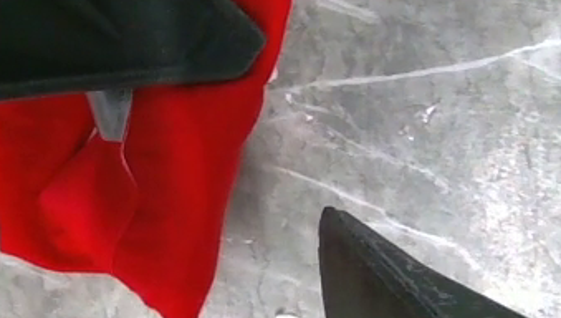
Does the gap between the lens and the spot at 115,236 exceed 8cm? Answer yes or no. yes
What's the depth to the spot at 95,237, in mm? 177
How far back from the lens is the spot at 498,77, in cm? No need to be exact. 21
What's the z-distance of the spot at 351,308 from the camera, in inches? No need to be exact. 5
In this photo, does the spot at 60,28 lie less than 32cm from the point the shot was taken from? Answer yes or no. yes
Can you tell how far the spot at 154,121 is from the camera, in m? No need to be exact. 0.16
